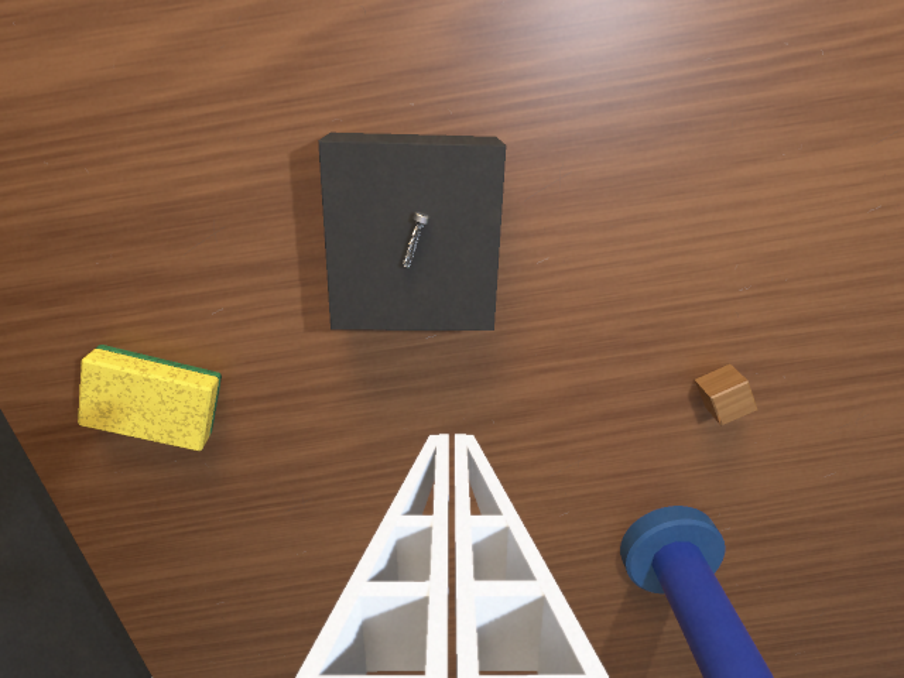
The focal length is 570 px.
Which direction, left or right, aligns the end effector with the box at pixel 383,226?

left

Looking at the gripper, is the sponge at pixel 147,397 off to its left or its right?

left

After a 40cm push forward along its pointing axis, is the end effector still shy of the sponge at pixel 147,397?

no

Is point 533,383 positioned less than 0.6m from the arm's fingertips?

yes

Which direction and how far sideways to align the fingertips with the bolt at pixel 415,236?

left: 0.8in

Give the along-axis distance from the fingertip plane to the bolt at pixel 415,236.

about 9.7in

